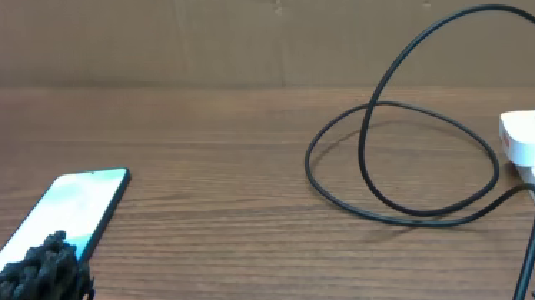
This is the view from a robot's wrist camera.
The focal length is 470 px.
**How much left-right adjustment before the fingers are lined up with the phone at (75, 207), in millimetres?**
228mm to the left

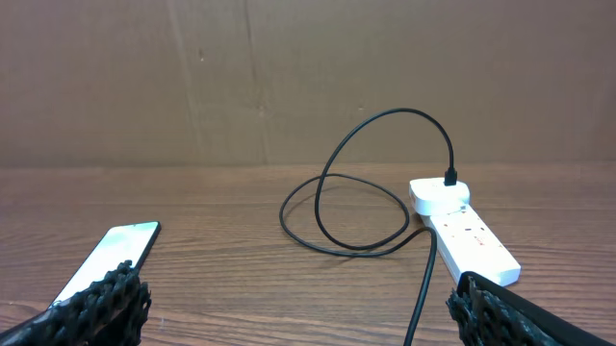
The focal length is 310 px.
**How much left-right adjustment before the fingers are lined up with the phone at (127, 241), in millimetres?**
245mm to the left

